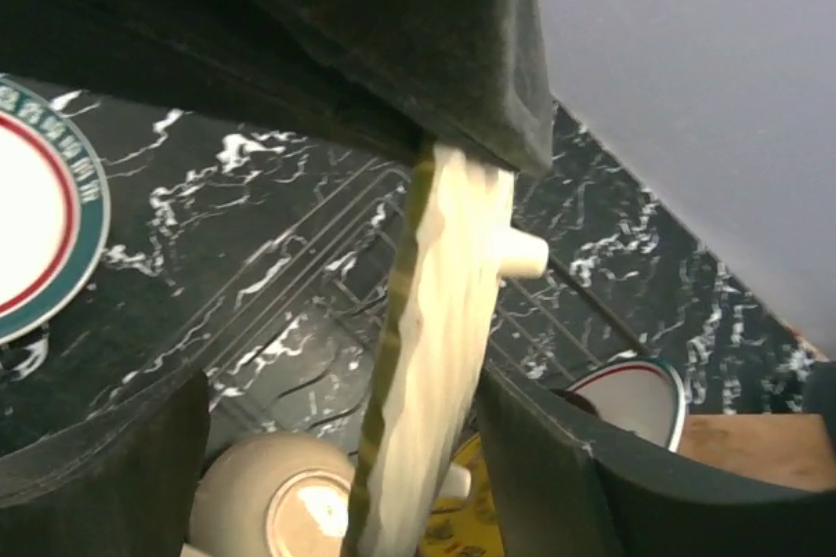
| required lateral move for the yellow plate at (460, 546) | right |
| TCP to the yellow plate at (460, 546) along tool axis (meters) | 0.035 |
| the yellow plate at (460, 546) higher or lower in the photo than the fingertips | lower |
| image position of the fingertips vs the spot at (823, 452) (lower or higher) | higher |
